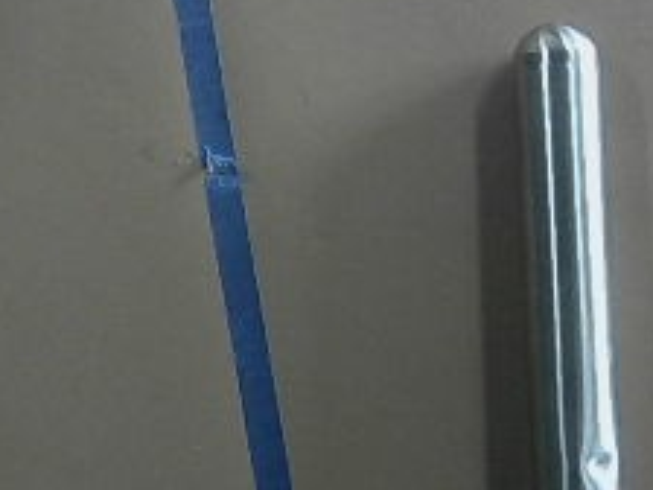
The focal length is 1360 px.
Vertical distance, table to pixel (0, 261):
0.0 inches
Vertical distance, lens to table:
15.1 inches
